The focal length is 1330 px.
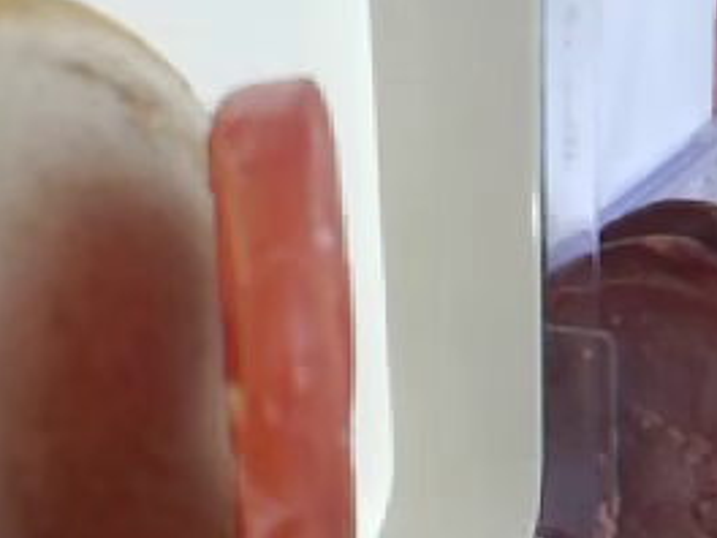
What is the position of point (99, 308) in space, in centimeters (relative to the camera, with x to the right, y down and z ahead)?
(-2.6, 0.4, 13.4)

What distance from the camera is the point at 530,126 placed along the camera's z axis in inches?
7.99

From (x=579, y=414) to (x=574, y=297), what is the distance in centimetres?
2.4

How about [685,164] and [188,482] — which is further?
[685,164]

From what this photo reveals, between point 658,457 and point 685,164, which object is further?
point 685,164

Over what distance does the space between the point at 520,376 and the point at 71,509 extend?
10.0cm

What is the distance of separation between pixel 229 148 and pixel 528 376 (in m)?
0.120

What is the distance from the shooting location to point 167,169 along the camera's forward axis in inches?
5.55

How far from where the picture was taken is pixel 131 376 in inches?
5.50

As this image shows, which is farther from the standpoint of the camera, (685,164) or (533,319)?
(685,164)

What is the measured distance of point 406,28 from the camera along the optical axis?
0.202 metres

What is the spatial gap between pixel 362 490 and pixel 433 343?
0.027 m

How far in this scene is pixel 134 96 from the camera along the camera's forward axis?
136 mm

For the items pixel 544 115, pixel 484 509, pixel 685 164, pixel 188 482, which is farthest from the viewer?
pixel 685 164

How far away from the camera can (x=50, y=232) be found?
0.127 meters

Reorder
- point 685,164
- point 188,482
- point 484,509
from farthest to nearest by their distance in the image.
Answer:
point 685,164
point 484,509
point 188,482

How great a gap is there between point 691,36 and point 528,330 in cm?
15.8

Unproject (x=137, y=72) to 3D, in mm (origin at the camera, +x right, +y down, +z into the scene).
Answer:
(-23, -20, 136)

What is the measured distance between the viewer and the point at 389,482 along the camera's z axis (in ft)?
0.745

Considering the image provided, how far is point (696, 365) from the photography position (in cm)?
22.5

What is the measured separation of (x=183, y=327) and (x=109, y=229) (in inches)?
0.68

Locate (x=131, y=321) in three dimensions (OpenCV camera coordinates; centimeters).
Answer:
(-2.4, 0.6, 13.9)

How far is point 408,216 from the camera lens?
0.212 m
